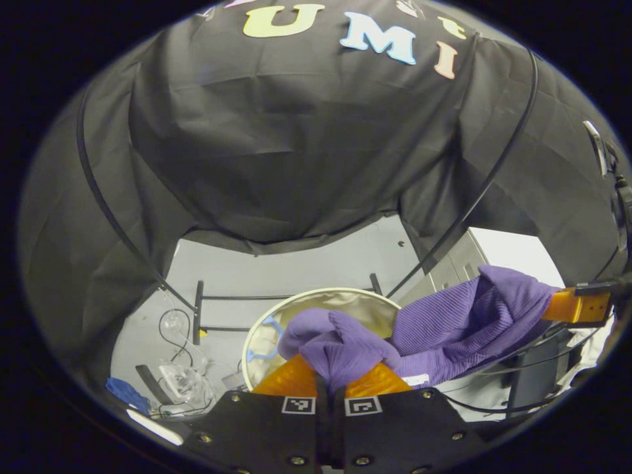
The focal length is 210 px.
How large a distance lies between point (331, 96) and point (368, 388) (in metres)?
0.857

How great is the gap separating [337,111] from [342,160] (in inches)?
9.46

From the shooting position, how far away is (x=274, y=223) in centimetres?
95.3

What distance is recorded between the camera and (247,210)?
90.6cm

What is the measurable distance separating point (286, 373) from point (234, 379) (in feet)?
2.291

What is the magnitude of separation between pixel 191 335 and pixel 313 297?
0.584 m

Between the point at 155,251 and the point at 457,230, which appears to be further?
the point at 457,230

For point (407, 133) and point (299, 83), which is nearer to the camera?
point (299, 83)

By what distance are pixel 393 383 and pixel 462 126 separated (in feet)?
4.260

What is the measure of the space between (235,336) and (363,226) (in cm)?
90.8

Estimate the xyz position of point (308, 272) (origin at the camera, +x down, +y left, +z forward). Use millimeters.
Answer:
(182, 35, 928)

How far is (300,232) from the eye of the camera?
3.367 feet

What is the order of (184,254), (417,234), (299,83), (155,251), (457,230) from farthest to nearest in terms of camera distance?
(417,234)
(457,230)
(184,254)
(155,251)
(299,83)

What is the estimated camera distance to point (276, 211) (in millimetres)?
930

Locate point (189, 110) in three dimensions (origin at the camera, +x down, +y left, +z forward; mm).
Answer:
(-535, 480, 535)

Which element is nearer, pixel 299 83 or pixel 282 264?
pixel 299 83

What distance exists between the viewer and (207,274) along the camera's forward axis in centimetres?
84.0

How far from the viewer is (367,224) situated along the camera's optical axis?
1.177 m

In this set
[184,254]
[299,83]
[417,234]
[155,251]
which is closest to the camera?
[299,83]

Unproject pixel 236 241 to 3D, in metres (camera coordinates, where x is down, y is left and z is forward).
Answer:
(0.023, 0.390, 0.981)

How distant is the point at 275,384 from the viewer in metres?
0.082

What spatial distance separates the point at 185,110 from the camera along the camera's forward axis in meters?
0.529

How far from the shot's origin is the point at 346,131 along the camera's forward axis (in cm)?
73.1
